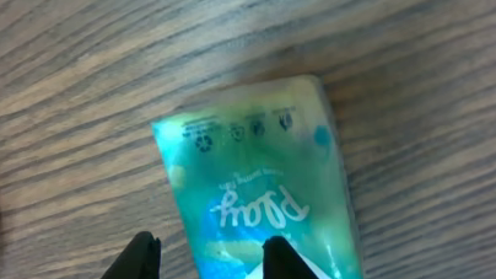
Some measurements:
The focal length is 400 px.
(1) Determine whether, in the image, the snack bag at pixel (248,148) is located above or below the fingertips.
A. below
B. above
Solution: B.
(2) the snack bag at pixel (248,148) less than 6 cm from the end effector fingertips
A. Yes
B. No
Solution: A.
